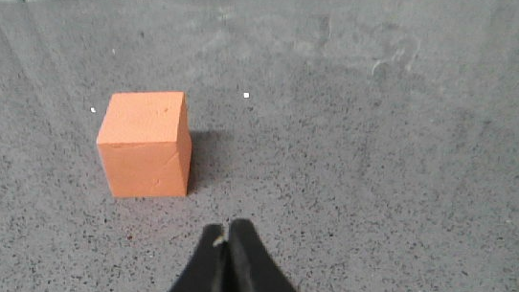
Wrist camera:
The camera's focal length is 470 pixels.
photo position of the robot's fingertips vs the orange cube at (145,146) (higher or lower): lower
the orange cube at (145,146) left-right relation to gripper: left
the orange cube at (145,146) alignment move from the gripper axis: 64 millimetres left, 62 millimetres down
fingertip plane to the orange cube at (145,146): 221 millimetres
